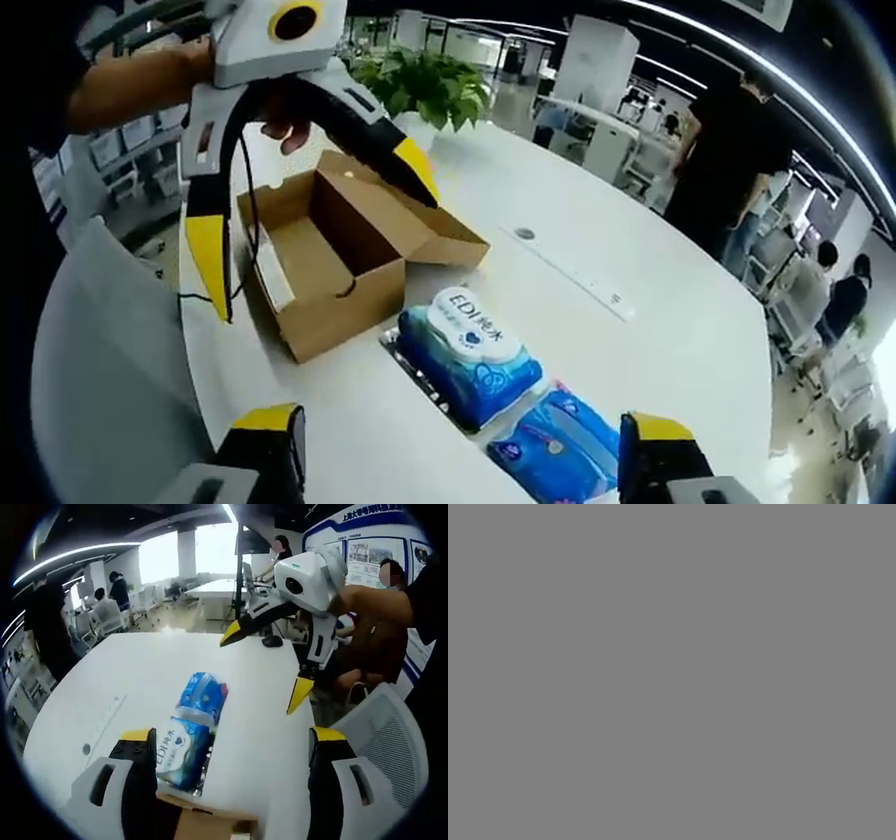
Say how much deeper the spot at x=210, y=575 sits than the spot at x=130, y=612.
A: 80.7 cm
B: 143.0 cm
B
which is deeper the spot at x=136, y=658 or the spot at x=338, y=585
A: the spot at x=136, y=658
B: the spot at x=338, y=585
A
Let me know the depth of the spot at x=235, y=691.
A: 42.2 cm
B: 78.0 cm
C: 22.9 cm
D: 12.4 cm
A
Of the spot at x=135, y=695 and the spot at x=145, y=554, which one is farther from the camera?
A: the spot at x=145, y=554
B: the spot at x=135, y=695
A
